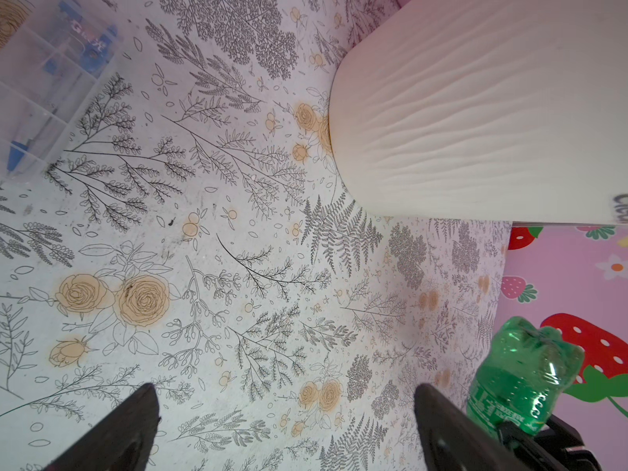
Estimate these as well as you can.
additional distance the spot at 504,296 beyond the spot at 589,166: 25.4 in.
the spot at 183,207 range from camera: 8.6 in.
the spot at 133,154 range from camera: 7.6 in.
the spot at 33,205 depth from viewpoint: 6.1 in.
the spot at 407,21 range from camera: 10.4 in.
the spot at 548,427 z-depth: 11.9 in.
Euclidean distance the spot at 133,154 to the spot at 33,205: 2.8 in.
